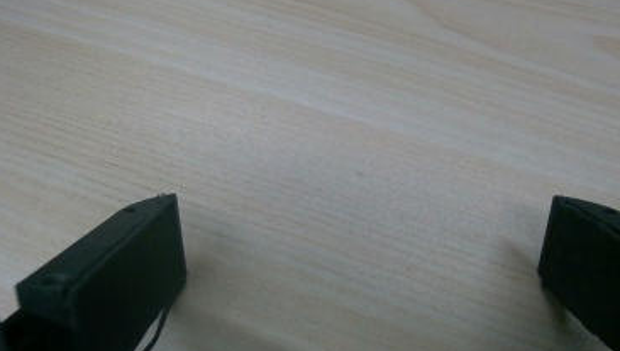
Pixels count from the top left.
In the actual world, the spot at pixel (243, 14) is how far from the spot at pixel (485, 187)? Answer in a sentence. The real-world distance between the spot at pixel (243, 14) and the spot at pixel (485, 187) is approximately 111 mm.
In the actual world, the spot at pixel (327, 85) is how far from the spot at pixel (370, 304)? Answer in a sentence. The real-world distance between the spot at pixel (327, 85) and the spot at pixel (370, 304) is approximately 74 mm.
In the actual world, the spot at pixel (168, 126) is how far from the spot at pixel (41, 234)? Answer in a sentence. The real-world distance between the spot at pixel (168, 126) and the spot at pixel (41, 234) is approximately 47 mm.
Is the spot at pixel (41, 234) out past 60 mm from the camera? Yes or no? yes
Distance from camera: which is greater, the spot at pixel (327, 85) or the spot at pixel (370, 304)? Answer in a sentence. Between the spot at pixel (327, 85) and the spot at pixel (370, 304), the greater distance from the camera belongs to the spot at pixel (327, 85).
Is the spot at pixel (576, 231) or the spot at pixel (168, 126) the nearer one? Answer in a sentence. Looking at the spot at pixel (576, 231) and the spot at pixel (168, 126), what sits nearer the lens is the spot at pixel (576, 231).
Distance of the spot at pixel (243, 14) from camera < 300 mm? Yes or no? yes
